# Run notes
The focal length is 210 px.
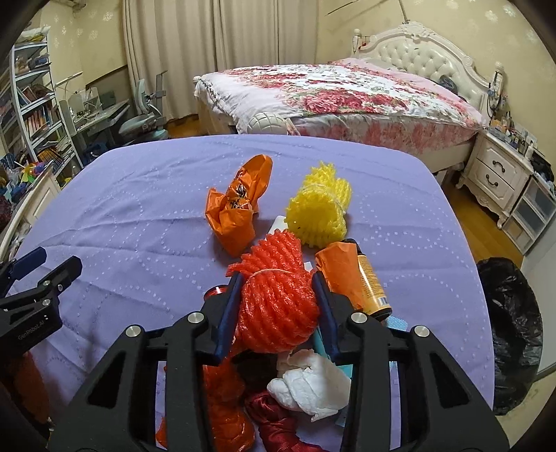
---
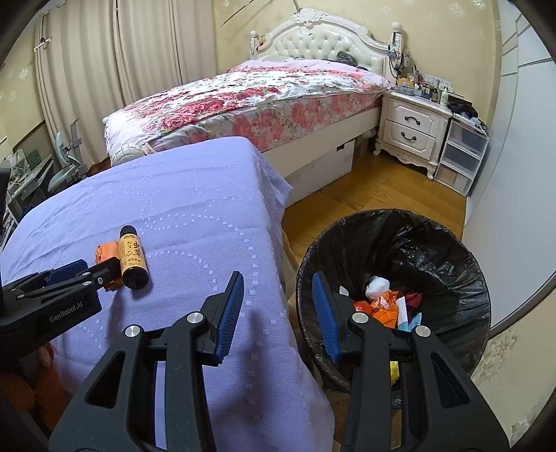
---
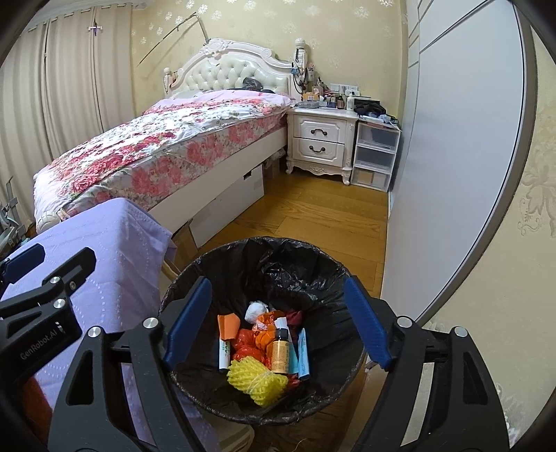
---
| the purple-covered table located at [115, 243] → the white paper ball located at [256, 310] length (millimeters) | 249 |
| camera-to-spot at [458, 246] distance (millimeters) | 273 |
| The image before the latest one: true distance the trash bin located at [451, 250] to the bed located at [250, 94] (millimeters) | 768 |
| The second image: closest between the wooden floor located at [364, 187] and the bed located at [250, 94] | bed |
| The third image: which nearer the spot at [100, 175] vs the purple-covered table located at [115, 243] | purple-covered table located at [115, 243] |
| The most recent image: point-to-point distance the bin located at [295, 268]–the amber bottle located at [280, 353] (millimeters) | 139 |
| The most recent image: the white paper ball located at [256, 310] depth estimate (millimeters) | 341 |
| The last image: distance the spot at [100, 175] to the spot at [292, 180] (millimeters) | 1401 |
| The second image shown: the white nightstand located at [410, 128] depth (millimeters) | 1222 |
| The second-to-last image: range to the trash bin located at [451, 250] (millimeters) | 249 |
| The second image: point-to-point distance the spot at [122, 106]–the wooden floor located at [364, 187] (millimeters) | 2758 |
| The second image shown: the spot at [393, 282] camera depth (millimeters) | 318 |
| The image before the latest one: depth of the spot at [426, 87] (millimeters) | 1139 |
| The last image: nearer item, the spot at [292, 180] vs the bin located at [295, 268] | bin located at [295, 268] |
